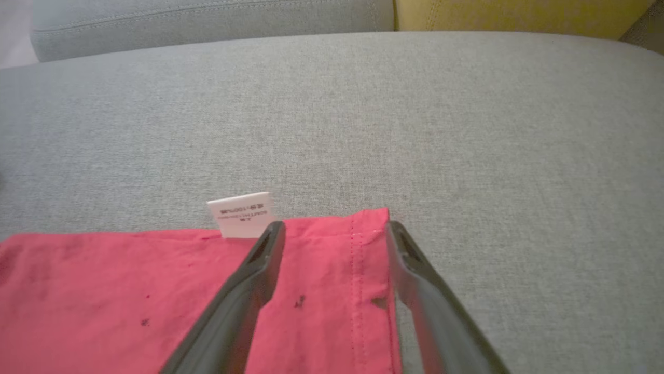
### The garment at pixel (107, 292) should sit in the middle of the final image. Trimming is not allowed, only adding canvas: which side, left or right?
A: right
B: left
B

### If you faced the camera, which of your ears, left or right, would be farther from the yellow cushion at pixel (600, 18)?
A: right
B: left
A

